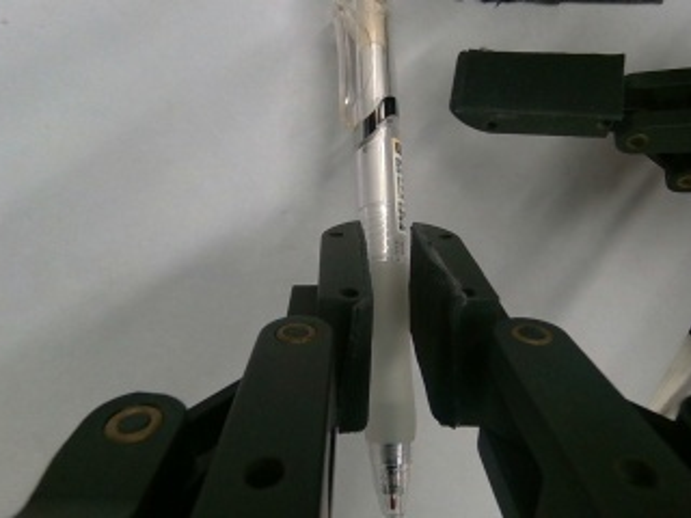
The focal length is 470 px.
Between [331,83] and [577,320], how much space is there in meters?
0.120

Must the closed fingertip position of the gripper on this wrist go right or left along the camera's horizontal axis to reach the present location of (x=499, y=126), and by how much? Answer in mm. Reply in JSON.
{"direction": "right", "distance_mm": 29}

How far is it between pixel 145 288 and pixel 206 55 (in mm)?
64

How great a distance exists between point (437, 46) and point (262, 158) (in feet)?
0.247

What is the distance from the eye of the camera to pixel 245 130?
127 millimetres

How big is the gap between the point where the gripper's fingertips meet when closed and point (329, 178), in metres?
0.039

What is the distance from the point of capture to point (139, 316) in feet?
0.368

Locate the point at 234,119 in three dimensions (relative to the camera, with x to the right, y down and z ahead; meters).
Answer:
(-0.030, -0.037, 0.126)

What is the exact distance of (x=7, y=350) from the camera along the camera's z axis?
0.332 ft

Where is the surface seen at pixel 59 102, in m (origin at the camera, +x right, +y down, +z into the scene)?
(-0.067, -0.037, 0.110)

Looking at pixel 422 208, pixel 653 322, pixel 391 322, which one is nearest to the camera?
pixel 391 322

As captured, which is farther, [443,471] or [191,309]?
[443,471]

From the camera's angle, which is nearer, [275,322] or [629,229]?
[275,322]

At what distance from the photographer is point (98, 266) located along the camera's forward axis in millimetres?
110

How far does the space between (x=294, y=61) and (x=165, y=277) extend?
0.071m

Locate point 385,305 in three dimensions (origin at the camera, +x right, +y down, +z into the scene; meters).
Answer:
(0.008, 0.010, 0.098)

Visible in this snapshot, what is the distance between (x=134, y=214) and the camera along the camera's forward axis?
114 millimetres

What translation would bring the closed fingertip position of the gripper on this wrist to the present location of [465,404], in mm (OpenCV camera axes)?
(9, 24, -29)

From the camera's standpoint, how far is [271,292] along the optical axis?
0.125m

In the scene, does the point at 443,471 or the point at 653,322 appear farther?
the point at 653,322

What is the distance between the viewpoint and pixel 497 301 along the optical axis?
7.9 cm

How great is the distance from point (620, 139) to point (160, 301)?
123mm

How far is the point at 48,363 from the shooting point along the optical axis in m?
0.104

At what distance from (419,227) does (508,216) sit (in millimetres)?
72

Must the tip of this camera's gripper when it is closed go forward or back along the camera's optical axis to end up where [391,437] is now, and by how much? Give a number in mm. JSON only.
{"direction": "back", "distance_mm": 18}

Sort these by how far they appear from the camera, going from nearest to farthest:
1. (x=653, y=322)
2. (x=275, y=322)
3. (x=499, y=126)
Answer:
1. (x=275, y=322)
2. (x=499, y=126)
3. (x=653, y=322)

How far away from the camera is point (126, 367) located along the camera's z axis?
4.32 inches
